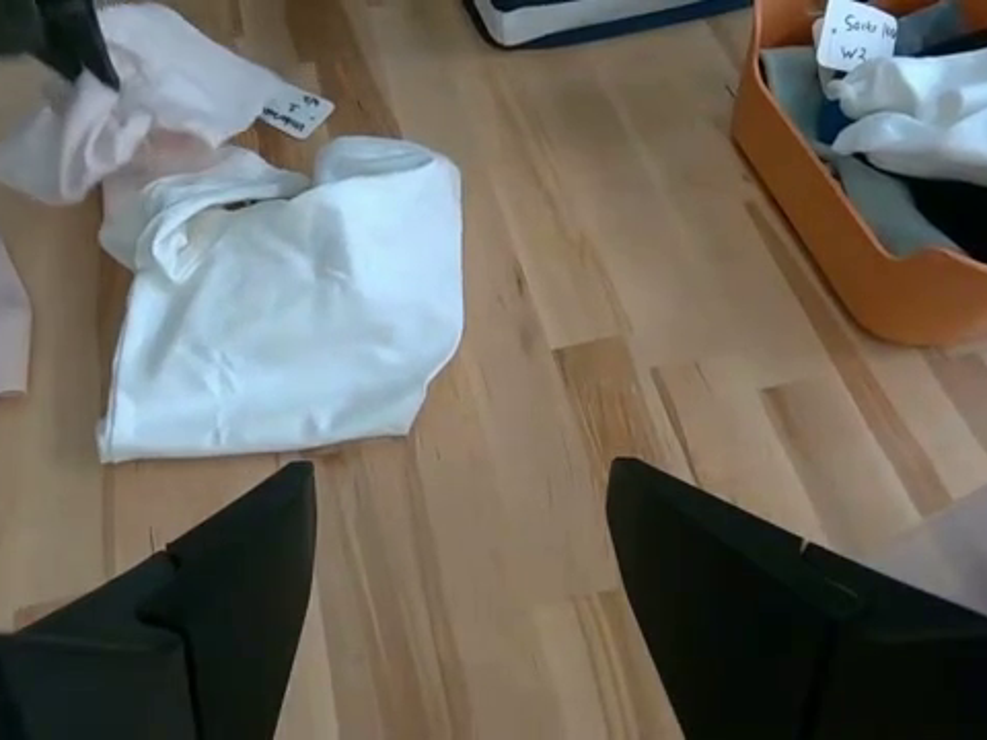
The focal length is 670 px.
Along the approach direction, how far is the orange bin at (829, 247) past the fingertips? Approximately 24.0 centimeters.
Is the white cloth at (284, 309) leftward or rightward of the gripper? I'm going with left.
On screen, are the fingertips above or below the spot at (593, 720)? The fingertips appear above the spot at (593, 720) in the picture.
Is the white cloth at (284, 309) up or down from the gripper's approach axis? The gripper should go down.
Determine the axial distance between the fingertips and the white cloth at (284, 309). Approx. 21.9 centimeters.
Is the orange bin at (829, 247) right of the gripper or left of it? Looks like right.
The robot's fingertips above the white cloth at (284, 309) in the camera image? No.
